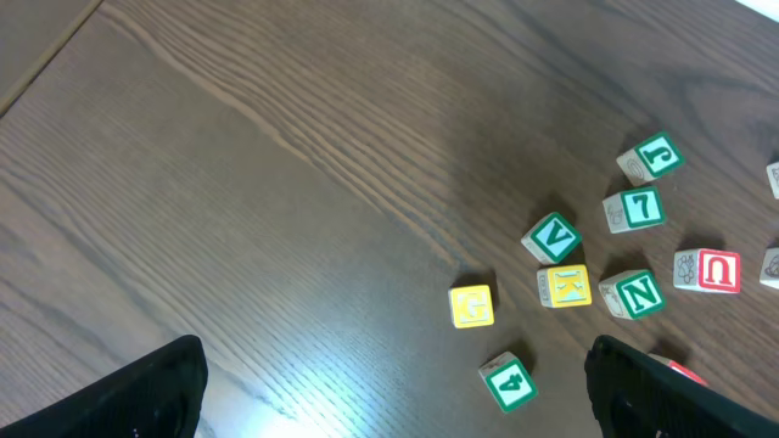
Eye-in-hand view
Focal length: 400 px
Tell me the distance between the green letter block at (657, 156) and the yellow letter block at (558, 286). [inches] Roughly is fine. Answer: 5 inches
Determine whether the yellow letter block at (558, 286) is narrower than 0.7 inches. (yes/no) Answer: No
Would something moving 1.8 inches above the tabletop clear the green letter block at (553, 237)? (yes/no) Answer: Yes
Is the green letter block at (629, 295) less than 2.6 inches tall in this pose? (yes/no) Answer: Yes
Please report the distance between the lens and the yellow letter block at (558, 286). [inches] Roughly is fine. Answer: 12 inches
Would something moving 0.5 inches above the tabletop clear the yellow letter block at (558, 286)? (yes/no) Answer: No
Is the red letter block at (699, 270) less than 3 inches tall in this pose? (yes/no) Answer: Yes
